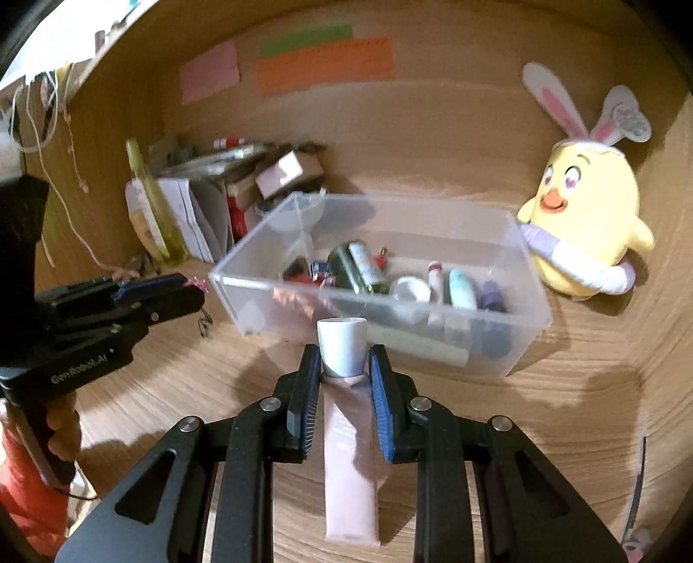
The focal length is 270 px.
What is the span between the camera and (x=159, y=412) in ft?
0.622

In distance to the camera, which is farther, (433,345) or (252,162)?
(252,162)

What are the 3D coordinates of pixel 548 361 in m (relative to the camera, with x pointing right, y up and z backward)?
(0.189, -0.066, -0.184)

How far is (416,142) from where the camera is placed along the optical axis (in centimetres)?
31.3

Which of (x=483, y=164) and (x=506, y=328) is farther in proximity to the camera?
(x=483, y=164)

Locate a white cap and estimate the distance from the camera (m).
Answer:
(342, 346), 0.106 m

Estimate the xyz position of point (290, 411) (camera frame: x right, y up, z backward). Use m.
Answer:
(-0.015, -0.037, -0.074)

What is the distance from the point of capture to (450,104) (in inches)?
10.29

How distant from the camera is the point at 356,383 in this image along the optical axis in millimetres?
108

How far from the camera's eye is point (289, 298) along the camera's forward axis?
0.194m

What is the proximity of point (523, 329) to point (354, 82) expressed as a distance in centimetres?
34.7

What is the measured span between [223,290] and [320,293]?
9.5 centimetres

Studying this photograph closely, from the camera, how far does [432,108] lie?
0.273 metres

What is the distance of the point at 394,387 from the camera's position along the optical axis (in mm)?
85

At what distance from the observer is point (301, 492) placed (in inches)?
5.56

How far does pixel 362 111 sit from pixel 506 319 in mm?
317

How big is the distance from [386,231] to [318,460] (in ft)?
0.809

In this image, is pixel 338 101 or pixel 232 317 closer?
pixel 232 317
